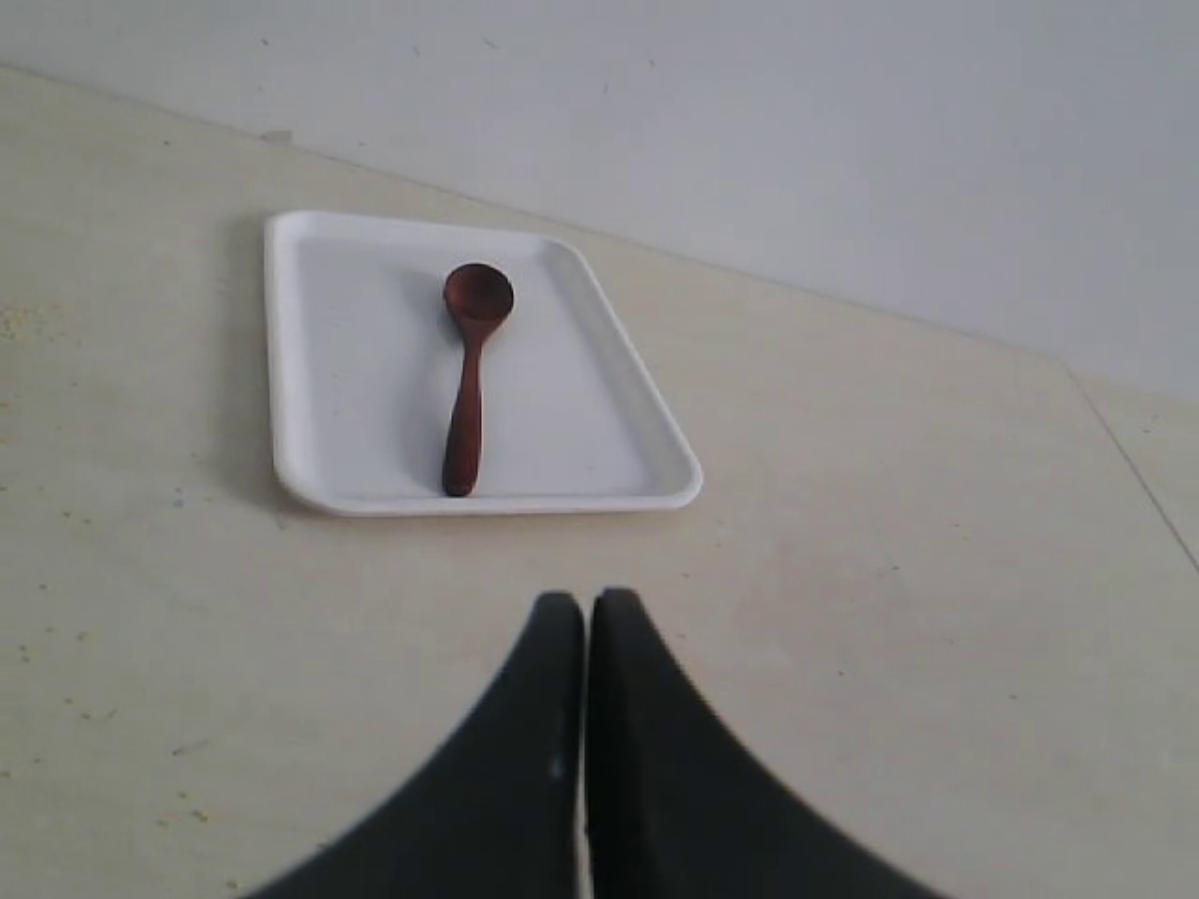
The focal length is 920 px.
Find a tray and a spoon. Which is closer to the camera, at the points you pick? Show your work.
Tray: pixel (581, 431), depth ≈ 47.0 cm
Spoon: pixel (476, 291), depth ≈ 52.7 cm
Compare the depths: 47.0 < 52.7
Answer: tray
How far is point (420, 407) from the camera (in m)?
0.450
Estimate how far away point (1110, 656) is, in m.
0.441
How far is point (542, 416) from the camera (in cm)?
47.0
